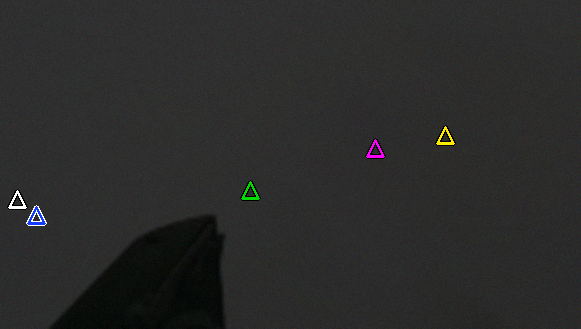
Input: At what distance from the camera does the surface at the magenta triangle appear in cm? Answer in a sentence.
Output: Its depth is about 16.7 cm.
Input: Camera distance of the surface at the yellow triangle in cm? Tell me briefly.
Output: Close to 16.5 cm.
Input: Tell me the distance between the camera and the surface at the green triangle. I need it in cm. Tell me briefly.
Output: 16.8 cm or so.
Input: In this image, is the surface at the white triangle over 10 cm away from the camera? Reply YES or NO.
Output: YES.
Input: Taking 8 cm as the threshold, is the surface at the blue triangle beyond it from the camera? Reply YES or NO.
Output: YES.
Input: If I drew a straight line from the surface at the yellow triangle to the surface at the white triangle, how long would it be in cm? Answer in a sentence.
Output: They're about 10.6 cm apart.
